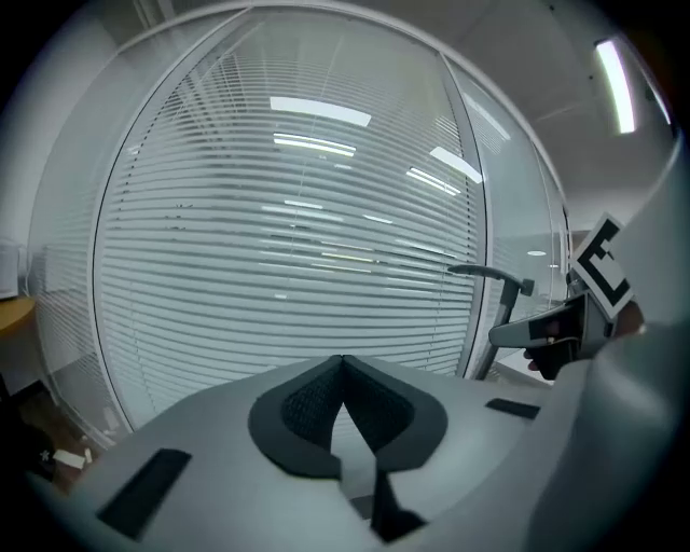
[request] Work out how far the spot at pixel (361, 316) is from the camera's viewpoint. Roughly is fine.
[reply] 31cm
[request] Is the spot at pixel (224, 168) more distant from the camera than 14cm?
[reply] yes
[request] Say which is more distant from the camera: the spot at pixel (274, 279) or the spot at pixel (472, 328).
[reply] the spot at pixel (472, 328)
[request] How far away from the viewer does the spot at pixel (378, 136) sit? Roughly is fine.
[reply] 31cm
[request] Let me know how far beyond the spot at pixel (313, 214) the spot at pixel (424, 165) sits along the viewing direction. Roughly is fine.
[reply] 6cm
